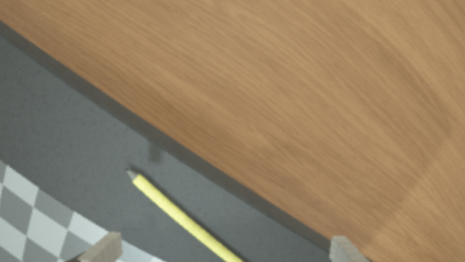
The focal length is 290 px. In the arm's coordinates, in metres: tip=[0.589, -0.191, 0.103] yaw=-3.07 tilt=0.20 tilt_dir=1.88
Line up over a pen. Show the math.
Pen: pixel (197, 230)
Where the gripper would land: (224, 201)
Error right in the picture ~ -0.017 m
Error up in the picture ~ -0.019 m
Picture right, in the arm's axes = (cos(yaw), sin(yaw)) = (cos(-3.07), sin(-3.07)) = (-0.997, -0.072)
Picture up, in the arm's axes = (-sin(yaw), cos(yaw)) = (0.072, -0.997)
Move = error right * picture right + error up * picture up = -0.017 * (-0.997, -0.072) + (-0.019) * (0.072, -0.997) = (0.016, 0.020) m
Target = tip + move = (0.589, -0.191) + (0.016, 0.020) = (0.605, -0.171) m
Distance to move = sqrt(0.016**2 + 0.020**2) = 0.026 m
Lined up already (within 0.02 m)? 0.026 >= 0.02, so no
